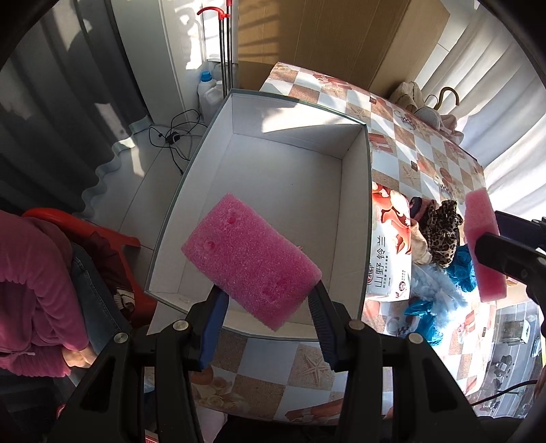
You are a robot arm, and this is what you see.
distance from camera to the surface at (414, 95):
58.9 centimetres
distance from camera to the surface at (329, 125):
27.6 centimetres
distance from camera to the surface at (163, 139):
96.5 centimetres
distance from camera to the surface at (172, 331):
7.2 centimetres
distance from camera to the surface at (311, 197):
31.2 centimetres
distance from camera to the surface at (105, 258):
46.5 centimetres
